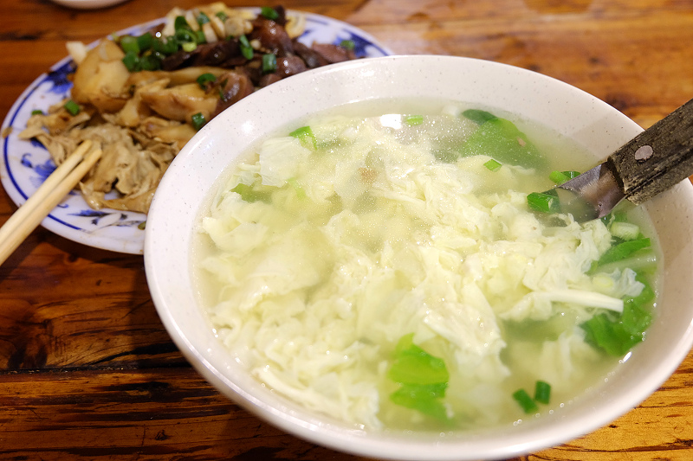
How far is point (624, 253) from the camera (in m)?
0.208
